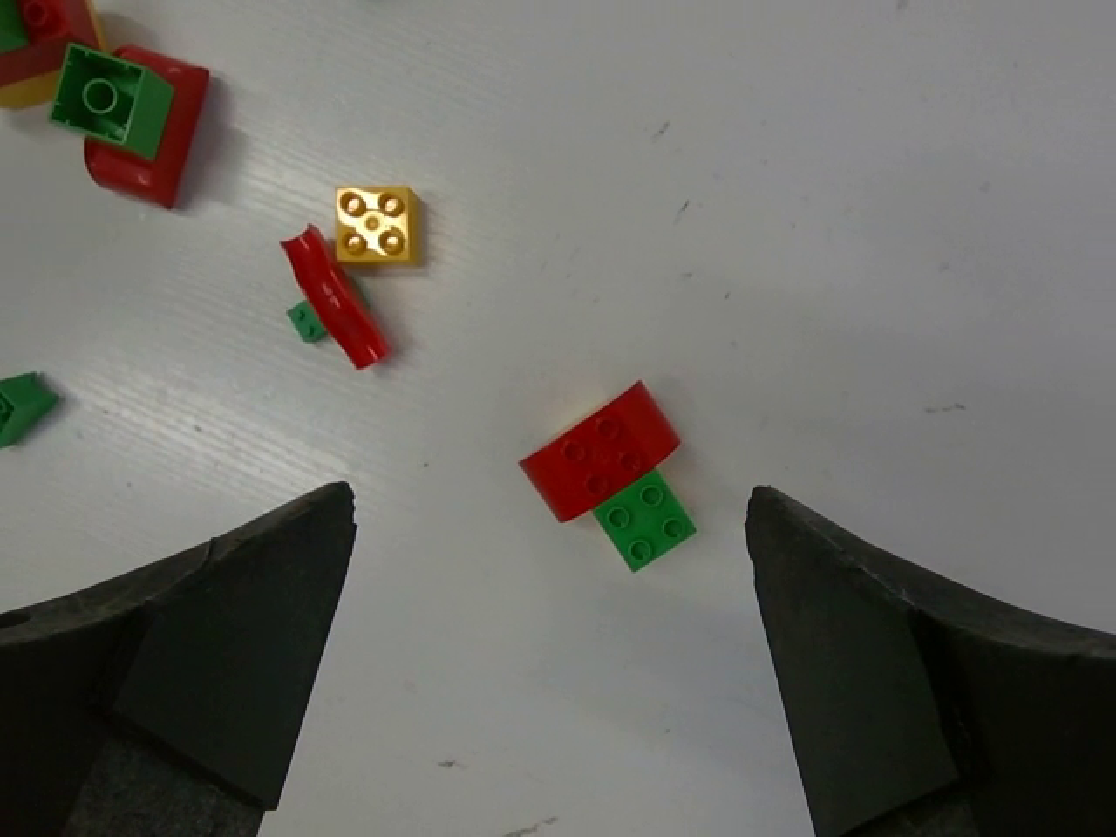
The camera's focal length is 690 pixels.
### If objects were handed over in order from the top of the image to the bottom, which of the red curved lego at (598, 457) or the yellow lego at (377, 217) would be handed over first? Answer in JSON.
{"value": "the yellow lego"}

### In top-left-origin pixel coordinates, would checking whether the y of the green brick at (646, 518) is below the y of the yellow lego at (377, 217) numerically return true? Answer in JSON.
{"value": "no"}

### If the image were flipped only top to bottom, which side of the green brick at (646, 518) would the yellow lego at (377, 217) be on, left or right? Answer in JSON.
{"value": "left"}

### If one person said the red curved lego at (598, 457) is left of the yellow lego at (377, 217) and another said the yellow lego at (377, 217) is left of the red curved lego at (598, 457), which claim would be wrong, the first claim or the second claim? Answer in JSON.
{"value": "the first claim"}

